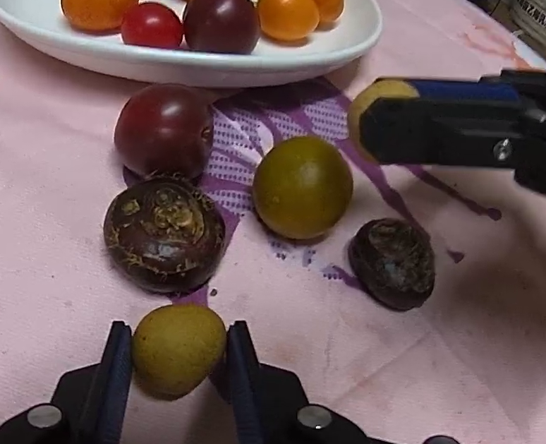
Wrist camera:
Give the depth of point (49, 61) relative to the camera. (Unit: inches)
7.7 inches.
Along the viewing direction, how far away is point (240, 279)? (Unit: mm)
154 millimetres.
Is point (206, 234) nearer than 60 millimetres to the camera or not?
No.
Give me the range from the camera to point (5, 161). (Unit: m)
0.151 metres.
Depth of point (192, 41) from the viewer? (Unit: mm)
197 millimetres.
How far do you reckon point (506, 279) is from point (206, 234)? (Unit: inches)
5.9 inches.
